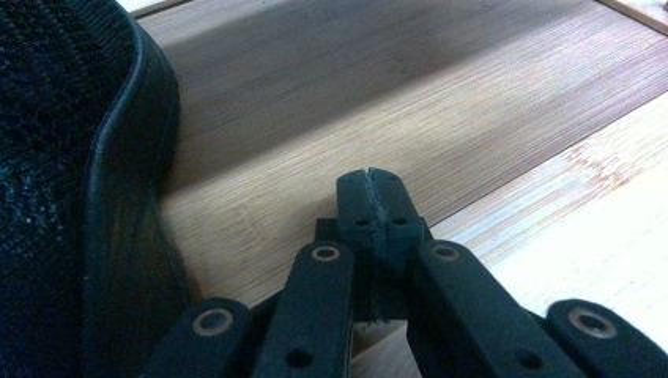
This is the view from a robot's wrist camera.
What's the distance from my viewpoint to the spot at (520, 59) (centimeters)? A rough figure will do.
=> about 15 cm
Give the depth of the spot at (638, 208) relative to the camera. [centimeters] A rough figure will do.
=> about 11 cm
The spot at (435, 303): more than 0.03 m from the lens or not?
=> yes
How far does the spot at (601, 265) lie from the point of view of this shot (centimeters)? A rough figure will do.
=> about 10 cm
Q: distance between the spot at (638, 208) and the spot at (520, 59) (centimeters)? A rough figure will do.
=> about 8 cm
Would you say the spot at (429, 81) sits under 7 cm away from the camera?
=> no
